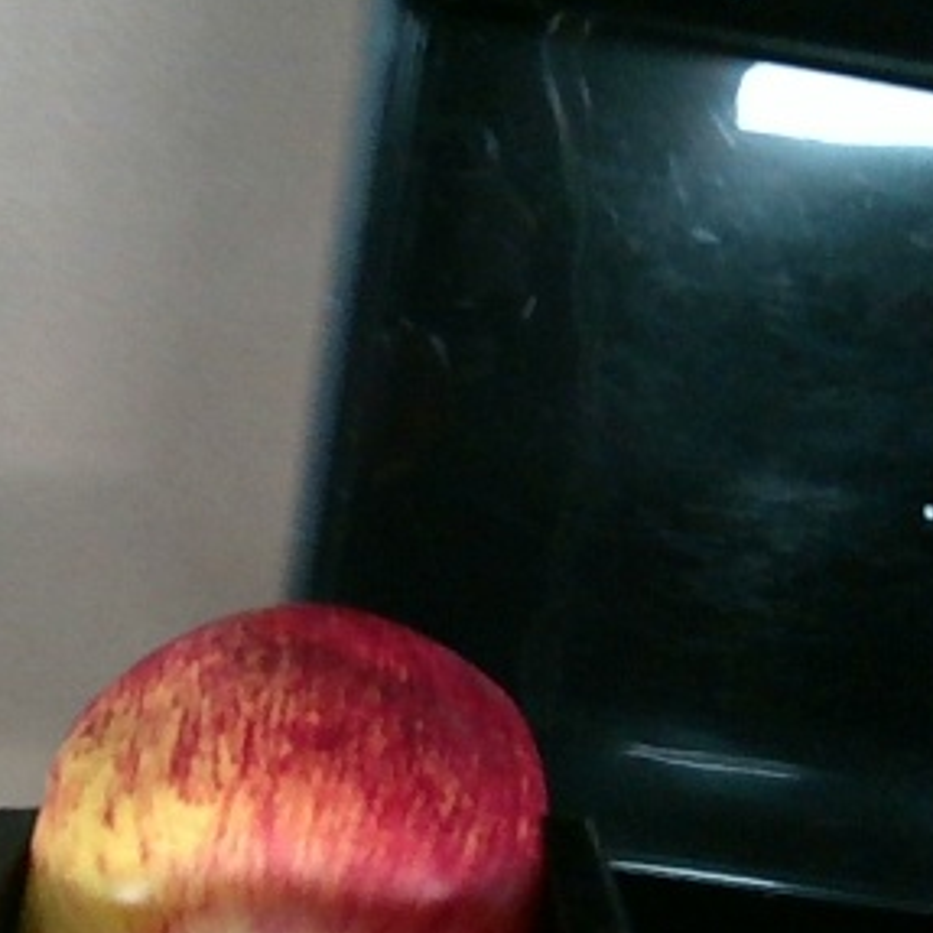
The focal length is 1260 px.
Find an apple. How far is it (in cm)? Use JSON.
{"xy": [281, 921], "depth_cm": 12.8}
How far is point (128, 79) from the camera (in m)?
0.301
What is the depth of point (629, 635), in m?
0.329
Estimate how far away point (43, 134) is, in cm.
30.4
